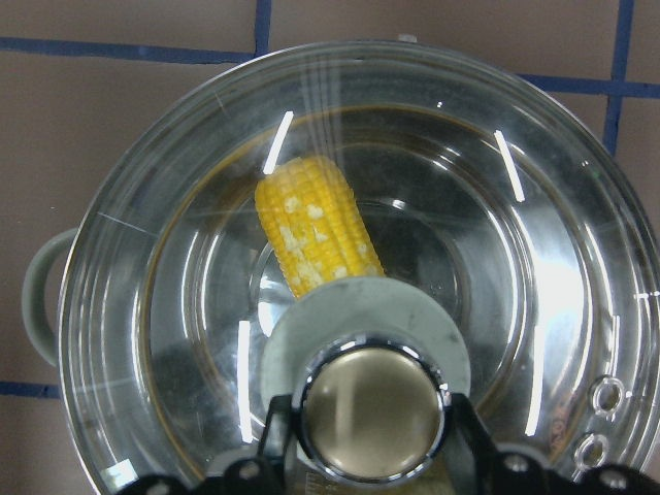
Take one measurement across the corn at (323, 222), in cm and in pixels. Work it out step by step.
Physical size ≈ 4.7 cm
Edge pixels: (270, 243), (357, 209)
Size in the image = √((357 - 270)² + (243 - 209)²) = 93 px
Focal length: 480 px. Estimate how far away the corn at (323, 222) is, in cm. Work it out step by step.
Distance from the camera = focal length × physical size / size in the image = 480 × 4.7 / 93 = 24.3 cm
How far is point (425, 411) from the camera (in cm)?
13.5
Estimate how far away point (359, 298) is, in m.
0.158
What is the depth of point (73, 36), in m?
0.316
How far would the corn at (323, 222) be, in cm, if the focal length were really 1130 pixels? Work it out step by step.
Distance from the camera = focal length × physical size / size in the image = 1130 × 4.7 / 93 = 57.1 cm
